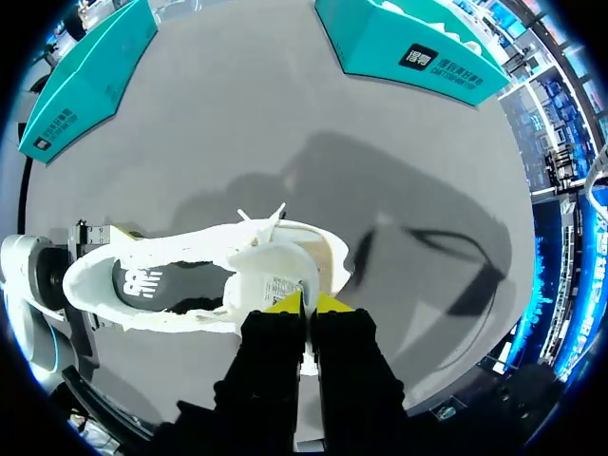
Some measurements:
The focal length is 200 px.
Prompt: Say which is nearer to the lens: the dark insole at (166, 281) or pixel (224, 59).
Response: The dark insole at (166, 281).

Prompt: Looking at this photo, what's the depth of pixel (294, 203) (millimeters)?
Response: 224 millimeters.

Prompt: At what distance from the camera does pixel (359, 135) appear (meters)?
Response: 0.245 meters.

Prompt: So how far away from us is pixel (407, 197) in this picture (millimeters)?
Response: 245 millimeters.

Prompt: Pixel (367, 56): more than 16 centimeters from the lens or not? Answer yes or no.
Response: Yes.

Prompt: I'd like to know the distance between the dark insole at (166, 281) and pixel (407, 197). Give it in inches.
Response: 11.9 inches.

